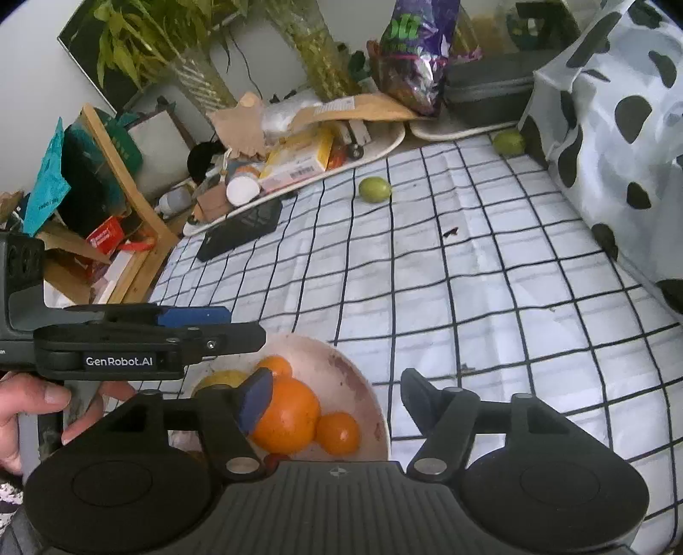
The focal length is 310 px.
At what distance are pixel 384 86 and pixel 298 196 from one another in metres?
0.23

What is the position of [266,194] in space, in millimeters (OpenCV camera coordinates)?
(-109, -161, 471)

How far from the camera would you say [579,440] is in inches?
2.15

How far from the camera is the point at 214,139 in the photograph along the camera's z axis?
0.84m

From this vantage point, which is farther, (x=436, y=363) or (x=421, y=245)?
(x=421, y=245)

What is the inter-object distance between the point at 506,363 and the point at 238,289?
30.2 cm

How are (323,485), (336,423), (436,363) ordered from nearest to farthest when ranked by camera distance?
(323,485) → (336,423) → (436,363)

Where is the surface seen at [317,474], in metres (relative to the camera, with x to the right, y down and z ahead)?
(-0.004, 0.034, 0.055)

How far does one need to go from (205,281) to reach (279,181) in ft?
0.62

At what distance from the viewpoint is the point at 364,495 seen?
0.162 ft

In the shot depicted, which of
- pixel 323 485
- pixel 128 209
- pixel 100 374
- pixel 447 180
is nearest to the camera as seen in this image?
pixel 323 485

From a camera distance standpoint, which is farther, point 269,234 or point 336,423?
point 269,234

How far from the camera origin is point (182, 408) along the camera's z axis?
0.08 meters

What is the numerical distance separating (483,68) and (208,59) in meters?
0.49

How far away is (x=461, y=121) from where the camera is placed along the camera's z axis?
35.0cm

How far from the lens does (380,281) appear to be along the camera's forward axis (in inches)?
10.97

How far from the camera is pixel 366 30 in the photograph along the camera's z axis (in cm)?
70.7

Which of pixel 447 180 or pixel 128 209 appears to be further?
pixel 128 209

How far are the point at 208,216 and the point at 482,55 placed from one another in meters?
0.55

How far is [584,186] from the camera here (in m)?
0.20

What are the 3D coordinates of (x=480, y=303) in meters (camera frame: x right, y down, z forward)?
(0.105, 0.004, 0.219)

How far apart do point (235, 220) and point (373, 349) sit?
13.28 inches

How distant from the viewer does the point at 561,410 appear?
0.482 feet
